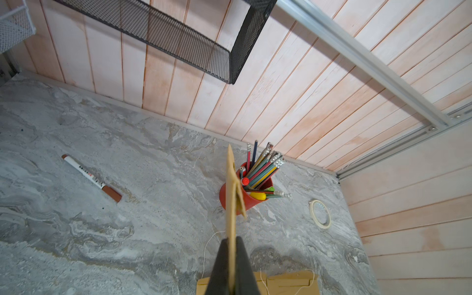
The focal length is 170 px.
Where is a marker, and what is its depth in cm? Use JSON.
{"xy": [109, 191], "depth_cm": 33.8}
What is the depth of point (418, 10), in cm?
33.8
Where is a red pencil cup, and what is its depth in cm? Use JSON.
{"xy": [251, 202], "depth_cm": 37.1}
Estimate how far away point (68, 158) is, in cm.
33.2
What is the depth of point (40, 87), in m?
0.385
